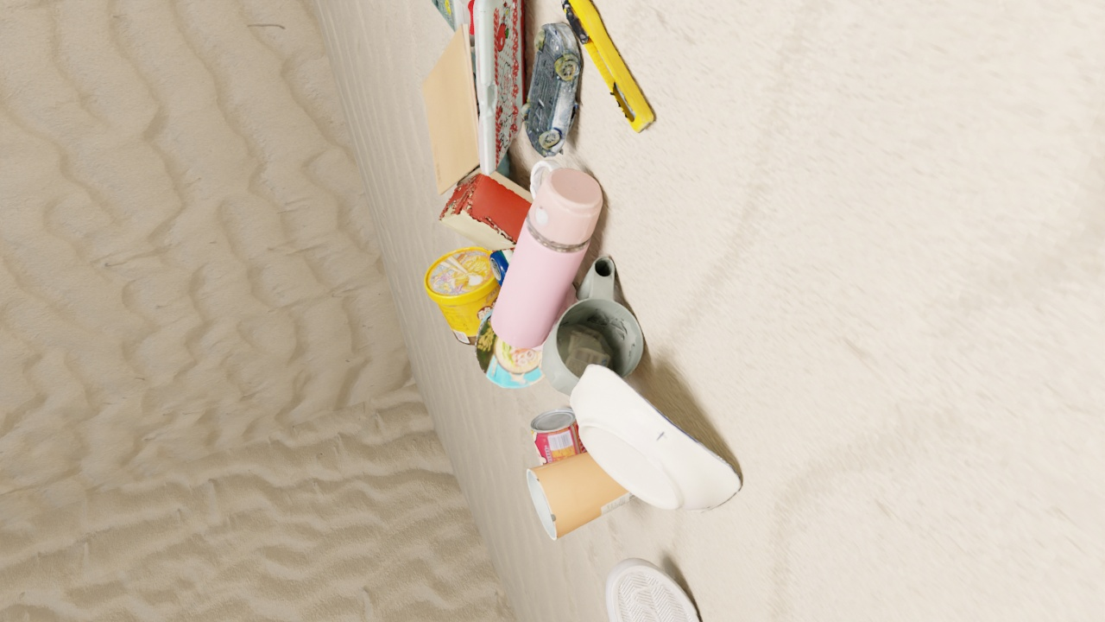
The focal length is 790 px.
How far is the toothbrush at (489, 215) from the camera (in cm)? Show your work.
Edges: (496, 174), (496, 251)
True size across the view ≈ 10.9 cm
Apparent size = 251 - 174 = 77 px
Distance = focal length * true size / apparent size = 790 * 10.9 / 77 = 111.8 cm
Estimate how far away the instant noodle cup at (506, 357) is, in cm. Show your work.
Edges: (478, 329), (542, 378)
True size across the view ≈ 10.9 cm
Apparent size = sqrt((542 - 478)^2 + (378 - 329)^2) = 81 px
Distance = focal length * true size / apparent size = 790 * 10.9 / 81 = 106.3 cm
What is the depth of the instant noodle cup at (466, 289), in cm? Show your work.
Edges: (466, 247), (466, 344)
True size across the view ≈ 14.9 cm
Apparent size = 344 - 247 = 97 px
Distance = focal length * true size / apparent size = 790 * 14.9 / 97 = 121.4 cm
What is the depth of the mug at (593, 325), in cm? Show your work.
Edges: (588, 269), (630, 374)
True size across the view ≈ 11.1 cm
Apparent size = sqrt((630 - 588)^2 + (374 - 269)^2) = 113 px
Distance = focal length * true size / apparent size = 790 * 11.1 / 113 = 77.6 cm
